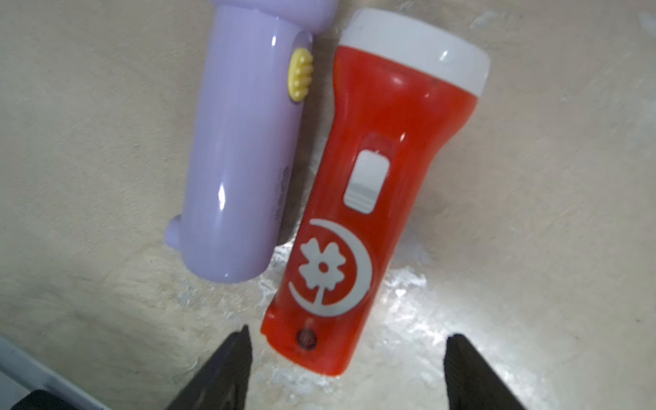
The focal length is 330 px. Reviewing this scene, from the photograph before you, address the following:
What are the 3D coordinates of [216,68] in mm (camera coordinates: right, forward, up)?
(-35, 102, 41)

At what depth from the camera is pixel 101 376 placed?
7.02 inches

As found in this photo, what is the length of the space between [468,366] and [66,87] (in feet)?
0.627

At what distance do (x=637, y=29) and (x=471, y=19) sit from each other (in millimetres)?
61

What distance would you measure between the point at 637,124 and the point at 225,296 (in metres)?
0.183

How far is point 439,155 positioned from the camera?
13.0 cm

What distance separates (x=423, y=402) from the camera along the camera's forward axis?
15.0 centimetres

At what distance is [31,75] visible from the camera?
6.16 inches

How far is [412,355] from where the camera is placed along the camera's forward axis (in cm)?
14.7

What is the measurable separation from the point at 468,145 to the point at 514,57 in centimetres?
3.6

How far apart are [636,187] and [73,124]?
242 millimetres

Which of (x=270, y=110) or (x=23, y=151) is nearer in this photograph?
(x=270, y=110)

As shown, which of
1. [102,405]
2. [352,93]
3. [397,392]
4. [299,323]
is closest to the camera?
[352,93]

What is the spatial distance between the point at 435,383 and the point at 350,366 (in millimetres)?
37

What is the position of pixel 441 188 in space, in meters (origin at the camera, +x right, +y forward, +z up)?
(0.047, 0.132, 0.007)

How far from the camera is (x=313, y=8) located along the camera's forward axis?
9.7cm

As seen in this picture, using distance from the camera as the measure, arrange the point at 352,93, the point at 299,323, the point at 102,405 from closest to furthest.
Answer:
the point at 352,93 < the point at 299,323 < the point at 102,405

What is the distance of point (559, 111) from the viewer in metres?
0.118

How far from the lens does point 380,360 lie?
5.92 inches

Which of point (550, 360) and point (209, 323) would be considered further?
point (209, 323)

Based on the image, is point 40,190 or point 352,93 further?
point 40,190

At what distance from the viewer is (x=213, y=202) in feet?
0.367

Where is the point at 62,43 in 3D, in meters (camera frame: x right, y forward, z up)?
(-0.120, 0.151, 0.070)
